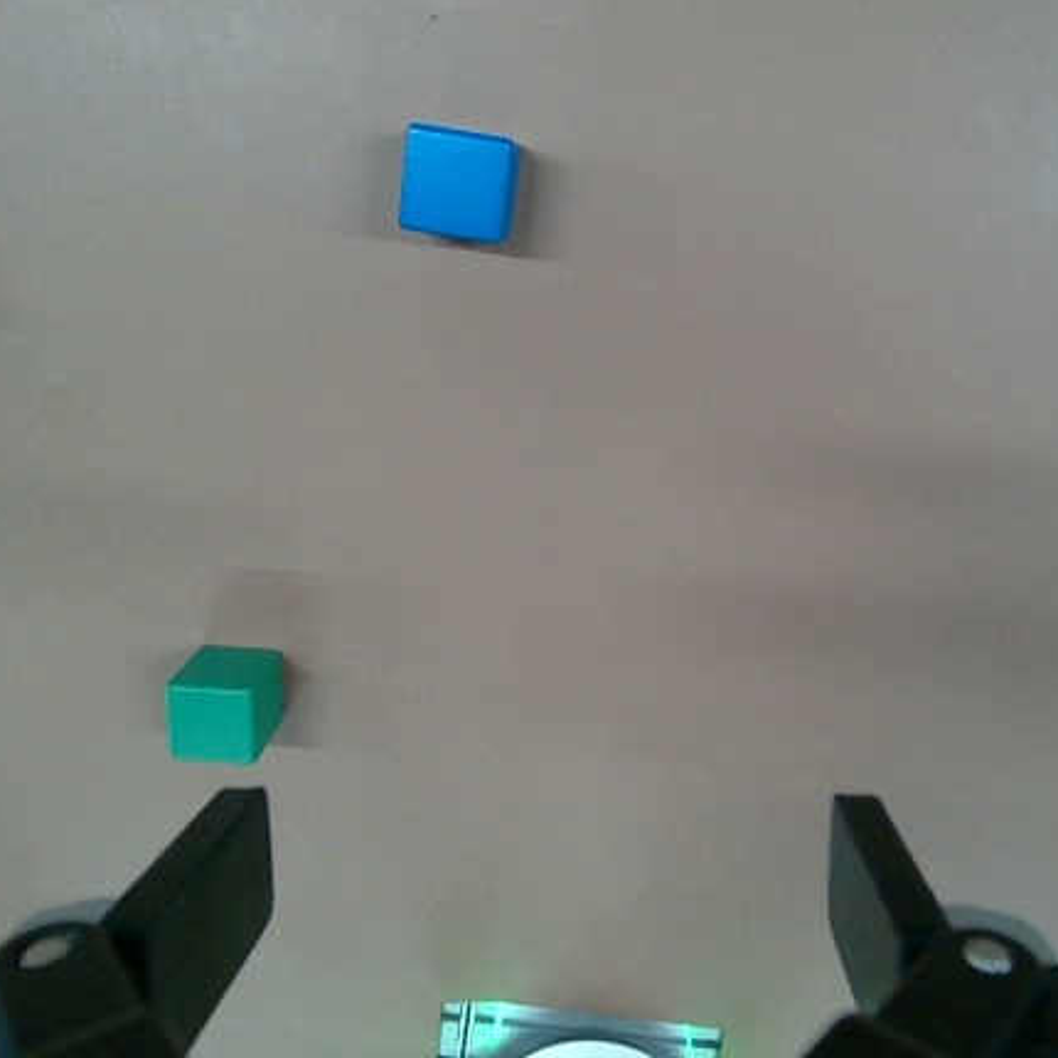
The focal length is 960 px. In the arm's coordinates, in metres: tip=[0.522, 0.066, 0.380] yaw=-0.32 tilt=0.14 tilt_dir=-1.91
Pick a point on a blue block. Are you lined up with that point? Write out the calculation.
Blue block: at (461, 173)
Spot straight below the gripper: (598, 403)
Error right in the picture ≈ -0.063 m
Error up in the picture ≈ 0.122 m
Picture right, in the arm's axes = (cos(yaw), sin(yaw)) = (cos(-0.32), sin(-0.32)) = (0.949, -0.315)
Picture up, in the arm's axes = (-sin(yaw), cos(yaw)) = (0.315, 0.949)
Move = error right * picture right + error up * picture up = -0.063 * (0.949, -0.315) + 0.122 * (0.315, 0.949) = (-0.021, 0.136) m
New position = tip + move = (0.522, 0.066) + (-0.021, 0.136) = (0.501, 0.202) m
Distance to move = sqrt((-0.021)^2 + 0.136^2) = 0.138 m
Lined up (within 0.02 m)? 0.138 >= 0.02, so no
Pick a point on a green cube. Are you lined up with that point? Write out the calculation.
Green cube: at (227, 695)
Spot straight below the gripper: (598, 403)
Error right in the picture ≈ -0.213 m
Error up in the picture ≈ -0.156 m
Picture right, in the arm's axes = (cos(yaw), sin(yaw)) = (cos(-0.32), sin(-0.32)) = (0.949, -0.315)
Picture up, in the arm's axes = (-sin(yaw), cos(yaw)) = (0.315, 0.949)
Move = error right * picture right + error up * picture up = -0.213 * (0.949, -0.315) + (-0.156) * (0.315, 0.949) = (-0.251, -0.081) m
New position = tip + move = (0.522, 0.066) + (-0.251, -0.081) = (0.271, -0.015) m
Distance to move = sqrt((-0.251)^2 + (-0.081)^2) = 0.264 m
Lined up (within 0.02 m)? 0.264 >= 0.02, so no
